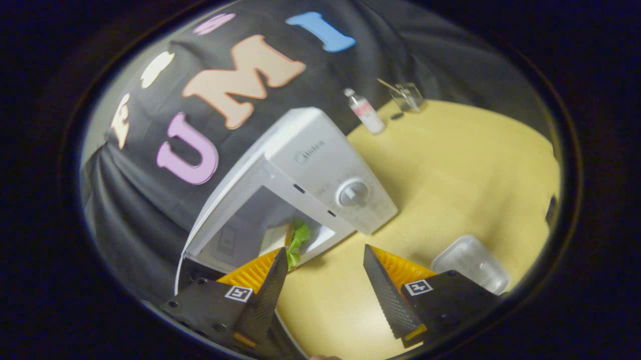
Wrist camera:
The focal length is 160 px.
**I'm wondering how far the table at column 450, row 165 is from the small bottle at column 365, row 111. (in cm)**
30.0 cm

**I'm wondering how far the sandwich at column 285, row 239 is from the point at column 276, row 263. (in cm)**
20.6 cm

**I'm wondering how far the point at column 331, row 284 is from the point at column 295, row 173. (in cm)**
26.9 cm

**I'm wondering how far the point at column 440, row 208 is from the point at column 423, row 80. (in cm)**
73.8 cm

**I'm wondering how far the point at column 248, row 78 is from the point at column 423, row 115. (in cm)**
60.1 cm

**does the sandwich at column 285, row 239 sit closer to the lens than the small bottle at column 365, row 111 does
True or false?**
True

